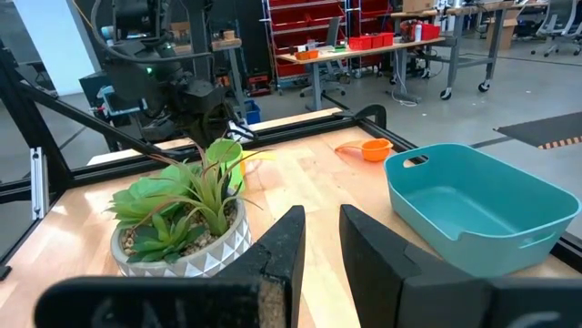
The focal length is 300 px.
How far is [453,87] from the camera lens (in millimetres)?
3623

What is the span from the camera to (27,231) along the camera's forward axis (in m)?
0.513

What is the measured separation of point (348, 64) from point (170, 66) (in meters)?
4.186

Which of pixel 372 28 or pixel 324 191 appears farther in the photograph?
pixel 372 28

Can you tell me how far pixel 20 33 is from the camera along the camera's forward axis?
11.792 ft

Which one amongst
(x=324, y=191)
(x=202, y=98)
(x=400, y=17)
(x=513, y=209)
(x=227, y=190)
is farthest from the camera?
(x=400, y=17)

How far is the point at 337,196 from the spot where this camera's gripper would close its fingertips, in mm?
409

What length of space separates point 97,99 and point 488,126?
3.251m

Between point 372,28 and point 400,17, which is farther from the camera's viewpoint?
point 372,28

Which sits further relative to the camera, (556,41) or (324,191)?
(556,41)

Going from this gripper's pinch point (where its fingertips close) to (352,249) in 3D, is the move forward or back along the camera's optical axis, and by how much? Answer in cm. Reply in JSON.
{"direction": "back", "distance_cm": 2.1}

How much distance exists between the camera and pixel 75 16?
136.72 inches

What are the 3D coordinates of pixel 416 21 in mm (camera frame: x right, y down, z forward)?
(1319, -1515, 3081)

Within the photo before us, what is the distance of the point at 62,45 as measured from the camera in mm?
3575

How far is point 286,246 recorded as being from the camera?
0.071m

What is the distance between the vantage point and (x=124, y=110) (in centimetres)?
223.0

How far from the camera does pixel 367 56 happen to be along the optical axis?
4264mm

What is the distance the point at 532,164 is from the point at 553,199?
214.7cm

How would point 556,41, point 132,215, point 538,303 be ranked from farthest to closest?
point 556,41 → point 132,215 → point 538,303

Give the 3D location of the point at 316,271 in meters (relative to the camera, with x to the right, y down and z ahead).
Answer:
(0.031, 0.133, 0.369)

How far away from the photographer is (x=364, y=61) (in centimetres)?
429.3

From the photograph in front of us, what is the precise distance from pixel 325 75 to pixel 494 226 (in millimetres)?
3966

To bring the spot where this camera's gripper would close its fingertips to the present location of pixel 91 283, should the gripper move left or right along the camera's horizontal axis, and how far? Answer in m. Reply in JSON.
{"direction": "left", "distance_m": 0.034}

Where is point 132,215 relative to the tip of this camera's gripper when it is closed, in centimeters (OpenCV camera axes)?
(-15.3, 2.7, 15.3)

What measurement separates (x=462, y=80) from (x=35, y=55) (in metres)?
5.520

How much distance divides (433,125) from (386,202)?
100.95 inches

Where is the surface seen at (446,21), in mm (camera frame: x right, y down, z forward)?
(1718, -1582, 3212)
